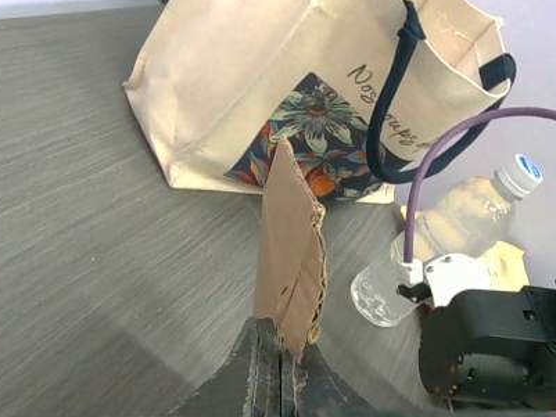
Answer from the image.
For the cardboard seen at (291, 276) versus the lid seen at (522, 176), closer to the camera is the cardboard.
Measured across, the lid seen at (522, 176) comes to 28 millimetres.
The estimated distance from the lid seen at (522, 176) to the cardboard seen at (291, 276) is 362 millimetres.
